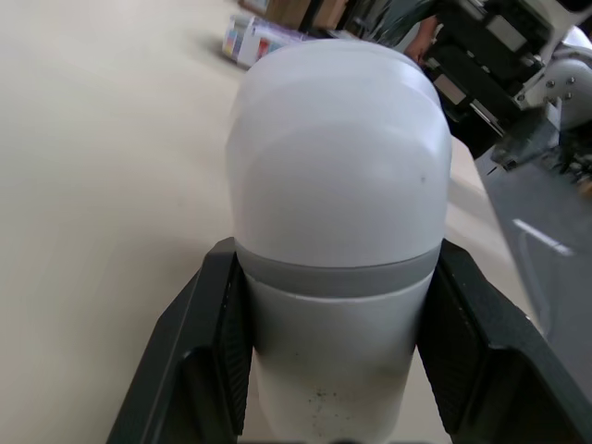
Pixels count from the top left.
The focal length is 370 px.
> I want to know how far the spot at pixel <440, 116> is from the camera. (in inches)
2.8 inches.
> From where this photo was taken, how far away is the spot at pixel <304, 264>? (in inches)
2.5 inches.
> Assess if the spot at pixel <314, 417> is at a larger distance from the camera than the spot at pixel <487, 66>. Return a boolean.
False
> The spot at pixel <440, 116> is how far from the spot at pixel <499, 257>? (in inches)
11.8 inches.
